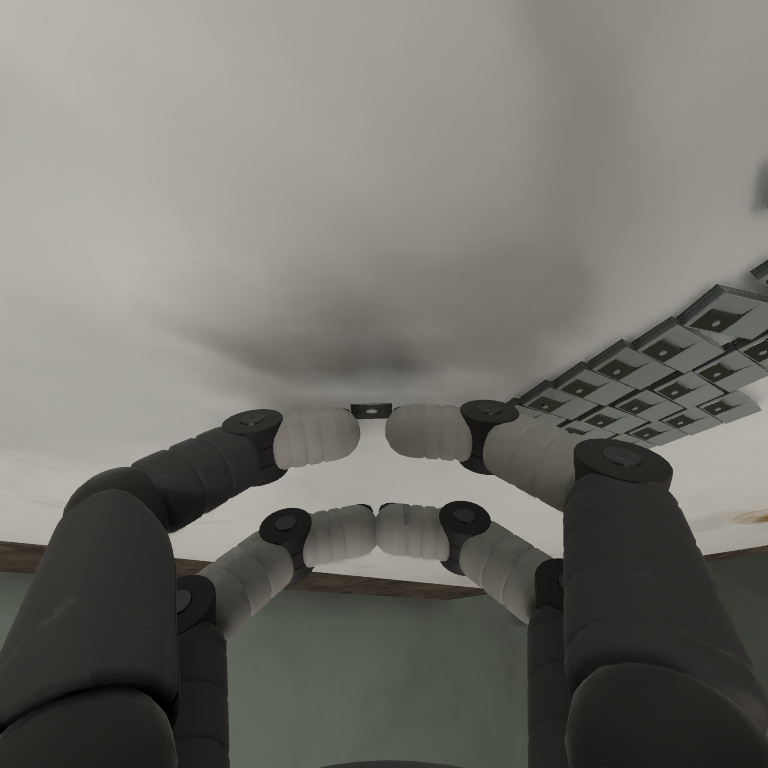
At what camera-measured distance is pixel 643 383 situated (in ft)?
0.454

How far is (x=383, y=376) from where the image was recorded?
0.135m

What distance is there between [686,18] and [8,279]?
0.156 metres

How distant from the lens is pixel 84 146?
0.235ft

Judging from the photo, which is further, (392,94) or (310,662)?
(310,662)

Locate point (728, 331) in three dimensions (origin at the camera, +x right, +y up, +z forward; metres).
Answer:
(0.110, 0.017, 0.117)

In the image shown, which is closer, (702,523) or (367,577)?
(702,523)

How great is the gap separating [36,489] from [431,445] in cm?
24.2

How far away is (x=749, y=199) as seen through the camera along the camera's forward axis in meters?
0.086

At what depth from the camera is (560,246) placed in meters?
0.094

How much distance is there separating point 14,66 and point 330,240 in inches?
2.35

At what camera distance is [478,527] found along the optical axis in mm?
111

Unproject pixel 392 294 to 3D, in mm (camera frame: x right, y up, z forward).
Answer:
(2, 26, 104)

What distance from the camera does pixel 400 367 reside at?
13.2cm

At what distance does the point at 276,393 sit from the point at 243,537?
0.224 meters

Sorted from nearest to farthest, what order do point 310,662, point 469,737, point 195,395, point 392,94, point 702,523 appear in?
point 392,94
point 195,395
point 702,523
point 310,662
point 469,737

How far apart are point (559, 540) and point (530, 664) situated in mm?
334

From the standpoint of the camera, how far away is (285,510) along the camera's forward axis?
0.120 m

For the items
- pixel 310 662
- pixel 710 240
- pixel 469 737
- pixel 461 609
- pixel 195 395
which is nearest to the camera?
pixel 710 240

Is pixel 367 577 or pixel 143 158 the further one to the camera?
pixel 367 577

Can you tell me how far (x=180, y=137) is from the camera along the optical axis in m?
0.071

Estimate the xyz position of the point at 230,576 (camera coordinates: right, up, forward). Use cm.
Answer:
(-4.0, -5.1, 9.6)

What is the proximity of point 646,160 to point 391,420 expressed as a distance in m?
0.084
